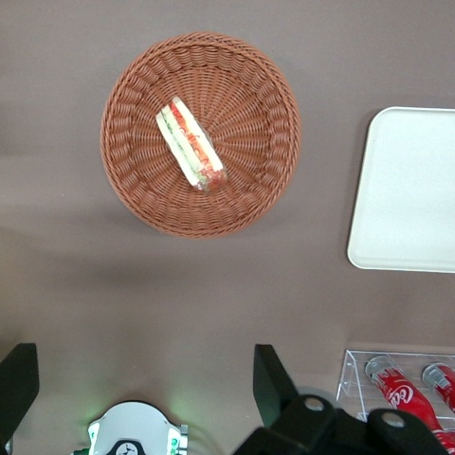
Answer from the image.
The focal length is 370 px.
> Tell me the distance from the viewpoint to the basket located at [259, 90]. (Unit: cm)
54.5 cm, roughly.
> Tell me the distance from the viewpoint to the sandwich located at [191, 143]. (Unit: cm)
49.7 cm, roughly.
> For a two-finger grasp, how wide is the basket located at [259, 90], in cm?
Looks like 28.7 cm.
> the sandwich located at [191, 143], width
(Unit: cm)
Around 5.4 cm across.
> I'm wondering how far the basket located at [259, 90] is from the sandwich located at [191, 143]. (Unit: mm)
It's about 146 mm.
